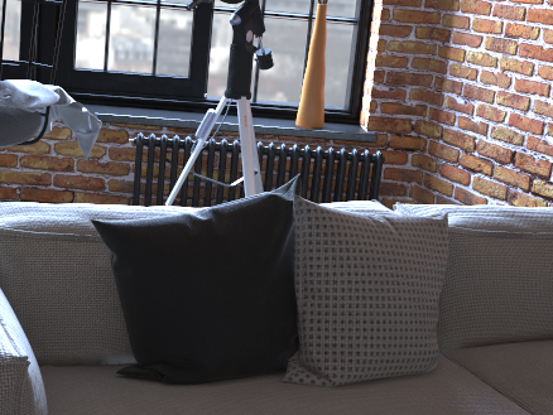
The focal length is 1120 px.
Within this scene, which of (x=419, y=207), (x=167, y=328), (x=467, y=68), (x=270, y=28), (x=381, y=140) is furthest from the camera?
(x=270, y=28)

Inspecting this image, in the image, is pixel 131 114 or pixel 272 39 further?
pixel 272 39

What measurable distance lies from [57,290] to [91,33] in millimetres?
40678

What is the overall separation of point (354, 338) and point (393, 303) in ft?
0.40

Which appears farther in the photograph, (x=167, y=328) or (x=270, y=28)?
(x=270, y=28)

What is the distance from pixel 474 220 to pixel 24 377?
1.45 m

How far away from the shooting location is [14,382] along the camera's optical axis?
5.11 ft

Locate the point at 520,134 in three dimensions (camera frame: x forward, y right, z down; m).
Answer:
(4.33, 0.92, -0.27)

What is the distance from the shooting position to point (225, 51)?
139 ft

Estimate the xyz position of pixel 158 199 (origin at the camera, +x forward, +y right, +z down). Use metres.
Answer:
(4.71, -0.50, -0.03)

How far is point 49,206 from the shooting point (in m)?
2.42

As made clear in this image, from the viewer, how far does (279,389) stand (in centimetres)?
221

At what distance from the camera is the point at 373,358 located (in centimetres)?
229

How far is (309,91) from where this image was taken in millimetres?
4925

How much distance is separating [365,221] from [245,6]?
1836 mm

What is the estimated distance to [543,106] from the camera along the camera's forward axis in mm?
4198

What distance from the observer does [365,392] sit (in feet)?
7.34

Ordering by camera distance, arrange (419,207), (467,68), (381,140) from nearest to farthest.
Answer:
(419,207) < (467,68) < (381,140)

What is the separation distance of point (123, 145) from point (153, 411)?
2958 millimetres

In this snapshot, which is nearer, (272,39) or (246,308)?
(246,308)

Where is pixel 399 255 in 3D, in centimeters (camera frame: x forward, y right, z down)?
(238, 26, 10)

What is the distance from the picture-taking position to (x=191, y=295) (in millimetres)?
2200

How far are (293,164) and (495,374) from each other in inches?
90.8
